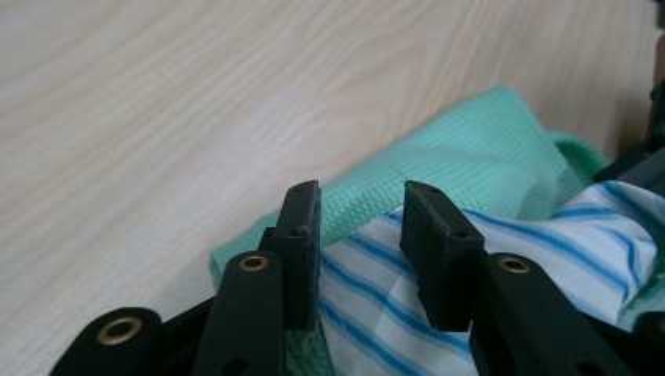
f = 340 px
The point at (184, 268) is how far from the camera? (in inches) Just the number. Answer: 5
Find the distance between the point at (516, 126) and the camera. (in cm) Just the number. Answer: 16
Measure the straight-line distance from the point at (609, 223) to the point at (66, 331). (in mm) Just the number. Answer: 173
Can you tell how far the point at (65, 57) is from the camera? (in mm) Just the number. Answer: 152
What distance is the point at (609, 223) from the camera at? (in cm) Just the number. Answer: 10
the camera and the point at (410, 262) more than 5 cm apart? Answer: yep
